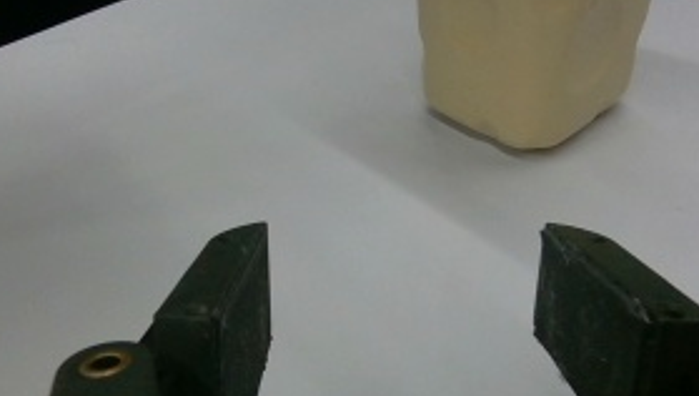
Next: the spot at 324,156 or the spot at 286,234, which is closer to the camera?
the spot at 286,234
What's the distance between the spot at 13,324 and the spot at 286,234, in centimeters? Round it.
approx. 11 cm
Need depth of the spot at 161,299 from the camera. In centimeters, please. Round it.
approx. 21 cm
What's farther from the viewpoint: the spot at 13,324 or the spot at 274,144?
the spot at 274,144
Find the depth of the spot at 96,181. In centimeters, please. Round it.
approx. 29 cm
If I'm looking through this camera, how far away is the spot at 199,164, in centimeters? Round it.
approx. 28 cm
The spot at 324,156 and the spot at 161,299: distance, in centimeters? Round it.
approx. 10 cm
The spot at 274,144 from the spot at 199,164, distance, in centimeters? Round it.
approx. 4 cm
